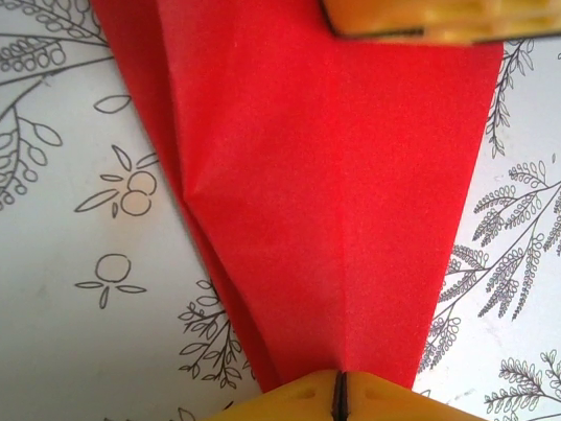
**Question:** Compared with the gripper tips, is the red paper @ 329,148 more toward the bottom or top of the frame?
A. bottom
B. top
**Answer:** B. top

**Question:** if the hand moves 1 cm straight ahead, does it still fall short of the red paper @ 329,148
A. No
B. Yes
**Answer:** B. Yes

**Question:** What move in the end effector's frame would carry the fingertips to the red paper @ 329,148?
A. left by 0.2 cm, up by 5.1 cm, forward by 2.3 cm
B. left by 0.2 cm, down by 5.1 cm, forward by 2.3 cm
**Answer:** A. left by 0.2 cm, up by 5.1 cm, forward by 2.3 cm

